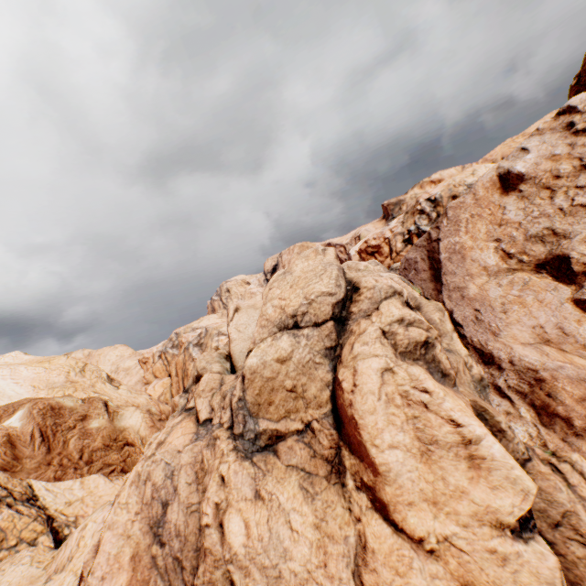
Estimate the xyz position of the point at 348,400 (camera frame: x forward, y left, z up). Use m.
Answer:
(5.21, -0.99, -1.91)

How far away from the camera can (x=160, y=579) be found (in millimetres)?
5902

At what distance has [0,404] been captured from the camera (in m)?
32.0

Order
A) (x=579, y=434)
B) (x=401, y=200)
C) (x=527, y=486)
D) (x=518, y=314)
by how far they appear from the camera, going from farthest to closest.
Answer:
(x=401, y=200) → (x=518, y=314) → (x=579, y=434) → (x=527, y=486)

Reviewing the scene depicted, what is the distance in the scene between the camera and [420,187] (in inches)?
3054

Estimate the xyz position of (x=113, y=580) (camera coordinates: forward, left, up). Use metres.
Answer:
(5.53, 3.40, -5.42)

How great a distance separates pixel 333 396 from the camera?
19.9 ft

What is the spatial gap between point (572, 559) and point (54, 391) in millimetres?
45116

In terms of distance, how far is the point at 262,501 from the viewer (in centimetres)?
543

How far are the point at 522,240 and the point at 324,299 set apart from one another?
4554 mm

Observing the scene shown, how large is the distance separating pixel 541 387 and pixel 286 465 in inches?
202

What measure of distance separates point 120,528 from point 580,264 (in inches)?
410

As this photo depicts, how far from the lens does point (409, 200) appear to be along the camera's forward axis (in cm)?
7538

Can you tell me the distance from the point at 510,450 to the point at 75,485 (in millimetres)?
33283

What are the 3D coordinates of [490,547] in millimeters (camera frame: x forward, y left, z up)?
(3537, -2382, -3067)

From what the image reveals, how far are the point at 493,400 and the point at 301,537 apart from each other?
446 centimetres

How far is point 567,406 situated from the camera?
5.07 m

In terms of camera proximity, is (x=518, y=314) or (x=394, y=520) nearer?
(x=394, y=520)

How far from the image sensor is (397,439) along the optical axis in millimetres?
4508

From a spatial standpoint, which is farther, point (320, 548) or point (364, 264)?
point (364, 264)

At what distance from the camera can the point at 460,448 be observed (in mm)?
3988

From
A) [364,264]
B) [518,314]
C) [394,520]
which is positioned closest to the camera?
[394,520]

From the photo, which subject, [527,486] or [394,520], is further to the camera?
[394,520]
